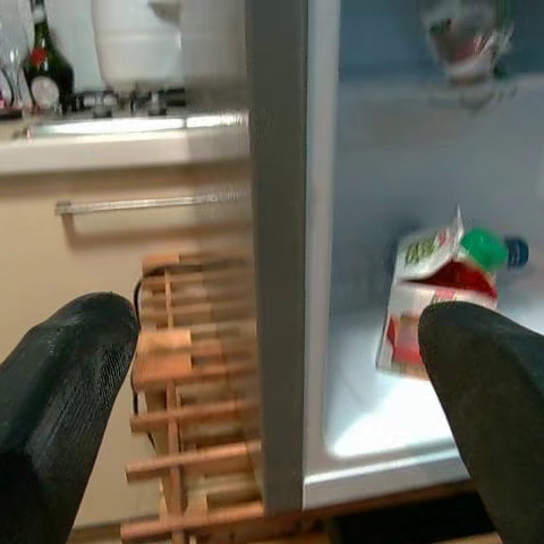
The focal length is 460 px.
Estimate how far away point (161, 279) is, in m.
0.613
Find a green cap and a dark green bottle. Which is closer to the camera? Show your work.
Green cap: pixel (483, 244), depth ≈ 28.8 cm
Dark green bottle: pixel (48, 70), depth ≈ 93.2 cm
Compare the depths: 28.8 < 93.2
Answer: green cap
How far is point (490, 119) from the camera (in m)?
0.394
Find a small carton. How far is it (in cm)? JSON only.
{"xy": [425, 252], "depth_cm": 29.6}
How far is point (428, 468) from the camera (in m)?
0.264
